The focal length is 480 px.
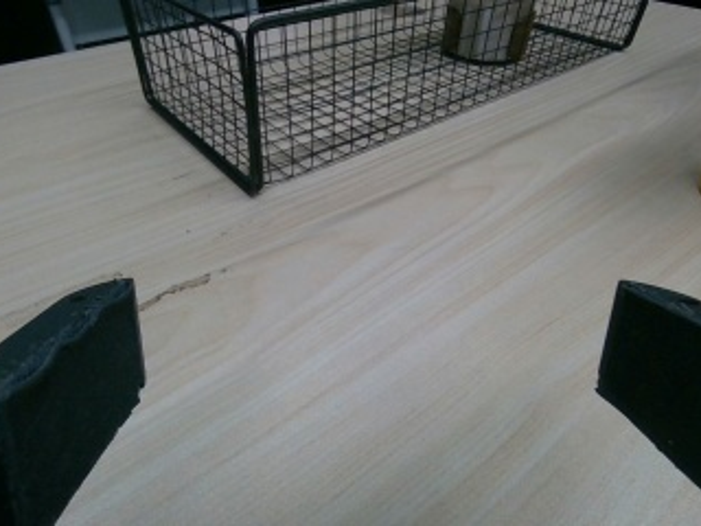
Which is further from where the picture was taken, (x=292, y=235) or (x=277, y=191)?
(x=277, y=191)

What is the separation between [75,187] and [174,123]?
0.079 metres

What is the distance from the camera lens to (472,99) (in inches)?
13.14

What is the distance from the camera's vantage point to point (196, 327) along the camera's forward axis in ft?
0.574

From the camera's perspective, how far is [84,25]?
1.411 meters

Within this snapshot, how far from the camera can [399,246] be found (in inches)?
8.39

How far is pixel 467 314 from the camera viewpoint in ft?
0.602

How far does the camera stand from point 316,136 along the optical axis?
288 millimetres

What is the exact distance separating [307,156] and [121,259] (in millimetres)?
117

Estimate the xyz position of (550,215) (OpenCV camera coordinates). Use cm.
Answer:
(9.6, -2.3, 23.2)

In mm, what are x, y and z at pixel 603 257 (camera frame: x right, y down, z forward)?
(109, -2, 210)

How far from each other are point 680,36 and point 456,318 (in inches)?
17.00

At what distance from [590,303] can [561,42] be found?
328mm

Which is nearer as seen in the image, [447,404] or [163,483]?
[163,483]

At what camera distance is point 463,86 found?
1.151ft

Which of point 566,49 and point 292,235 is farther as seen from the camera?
point 566,49

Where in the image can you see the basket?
(226, 97)

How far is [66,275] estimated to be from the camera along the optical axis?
19.5 cm
